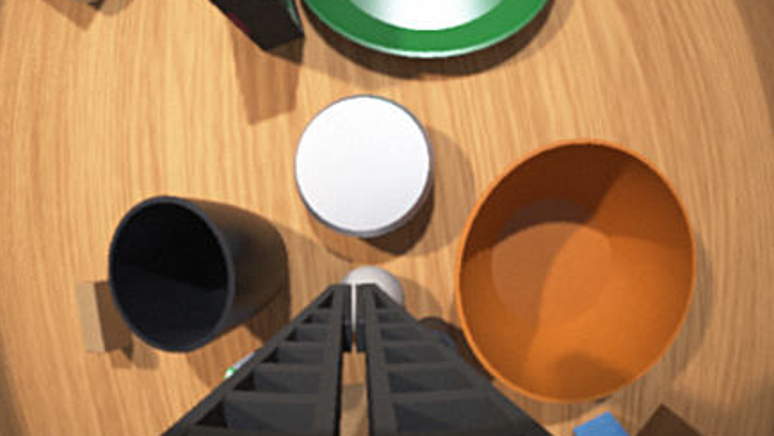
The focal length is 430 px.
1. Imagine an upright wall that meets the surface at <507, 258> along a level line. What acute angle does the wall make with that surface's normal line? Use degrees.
0
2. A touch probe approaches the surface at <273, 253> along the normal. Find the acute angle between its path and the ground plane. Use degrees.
5
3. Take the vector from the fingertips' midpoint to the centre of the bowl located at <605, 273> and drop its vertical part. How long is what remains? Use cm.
10.3
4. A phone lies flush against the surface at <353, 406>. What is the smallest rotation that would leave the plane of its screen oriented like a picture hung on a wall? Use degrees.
0
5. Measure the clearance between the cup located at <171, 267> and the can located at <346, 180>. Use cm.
2.8
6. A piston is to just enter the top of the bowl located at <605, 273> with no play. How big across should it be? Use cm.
13.2
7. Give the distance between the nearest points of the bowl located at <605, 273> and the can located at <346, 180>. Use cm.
2.9
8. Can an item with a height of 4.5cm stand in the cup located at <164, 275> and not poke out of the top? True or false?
true
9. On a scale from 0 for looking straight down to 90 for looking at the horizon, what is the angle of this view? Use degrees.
6
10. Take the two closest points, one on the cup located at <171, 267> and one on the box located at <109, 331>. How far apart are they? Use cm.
7.3
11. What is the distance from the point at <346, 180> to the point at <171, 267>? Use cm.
13.1
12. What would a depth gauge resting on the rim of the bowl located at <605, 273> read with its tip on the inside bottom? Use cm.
6.5
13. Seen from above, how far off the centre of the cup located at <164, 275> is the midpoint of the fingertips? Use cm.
10.8
